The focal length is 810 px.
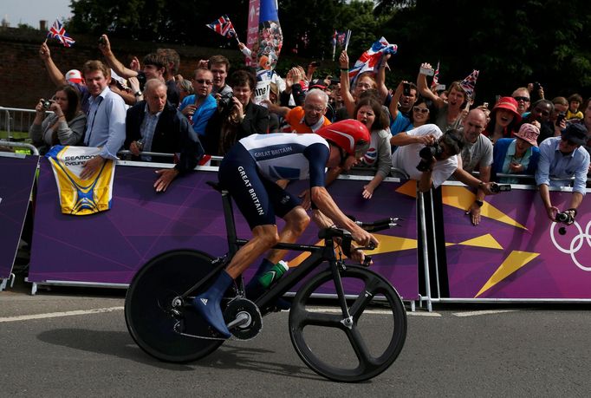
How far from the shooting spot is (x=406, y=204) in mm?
8203

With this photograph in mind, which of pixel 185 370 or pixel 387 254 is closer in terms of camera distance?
pixel 185 370

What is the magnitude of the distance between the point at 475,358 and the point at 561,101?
237 inches

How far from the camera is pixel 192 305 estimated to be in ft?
19.0

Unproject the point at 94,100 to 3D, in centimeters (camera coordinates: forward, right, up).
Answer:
(816, -202, 99)

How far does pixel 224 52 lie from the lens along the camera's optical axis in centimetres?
2739

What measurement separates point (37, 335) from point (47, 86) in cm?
2289

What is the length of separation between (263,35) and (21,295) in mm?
5036

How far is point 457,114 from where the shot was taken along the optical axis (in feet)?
30.3

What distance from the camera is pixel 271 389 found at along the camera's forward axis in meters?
5.35

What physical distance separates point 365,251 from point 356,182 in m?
0.69

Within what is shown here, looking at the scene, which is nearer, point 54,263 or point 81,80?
point 54,263

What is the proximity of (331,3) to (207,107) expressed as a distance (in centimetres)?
2251

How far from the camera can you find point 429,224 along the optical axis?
8.29 meters

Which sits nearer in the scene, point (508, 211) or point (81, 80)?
point (508, 211)

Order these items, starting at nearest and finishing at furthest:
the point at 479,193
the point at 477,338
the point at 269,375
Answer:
the point at 269,375, the point at 477,338, the point at 479,193

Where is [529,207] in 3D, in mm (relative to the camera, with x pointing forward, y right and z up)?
(8477, 2431, -90)

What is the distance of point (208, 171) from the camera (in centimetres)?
793

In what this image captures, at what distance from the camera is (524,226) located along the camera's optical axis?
8.45 metres

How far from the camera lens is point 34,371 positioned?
5.39 m

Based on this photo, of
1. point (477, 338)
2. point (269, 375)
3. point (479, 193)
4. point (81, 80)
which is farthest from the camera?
point (81, 80)

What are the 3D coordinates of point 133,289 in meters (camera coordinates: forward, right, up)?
(5.90, -1.18, -0.65)

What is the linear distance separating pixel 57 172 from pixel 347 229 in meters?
3.54
